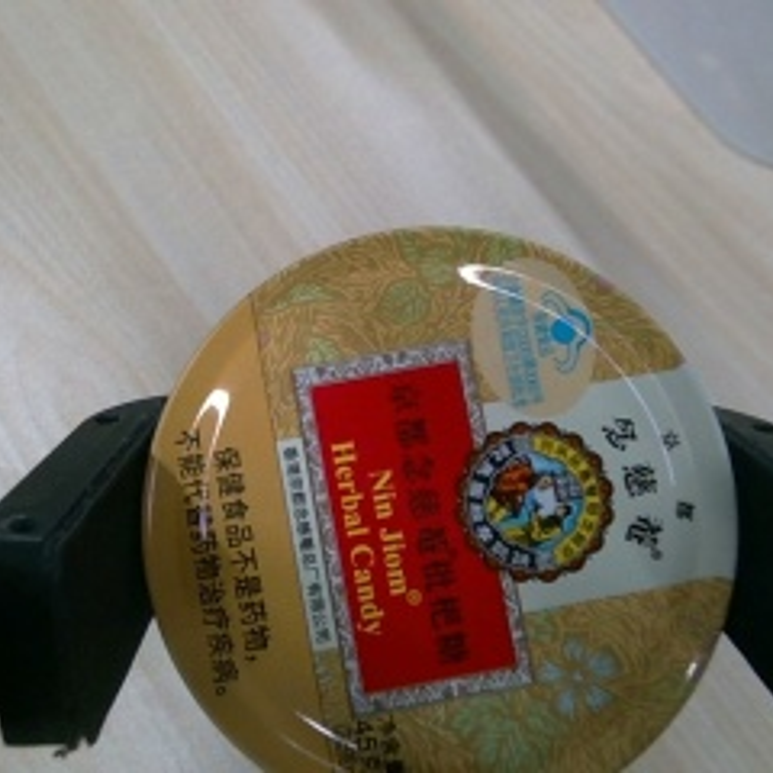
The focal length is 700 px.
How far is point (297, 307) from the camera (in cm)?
7.1
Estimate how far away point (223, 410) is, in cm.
7.1
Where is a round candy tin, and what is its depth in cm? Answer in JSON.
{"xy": [442, 494], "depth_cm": 7.0}
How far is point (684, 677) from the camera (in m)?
0.068
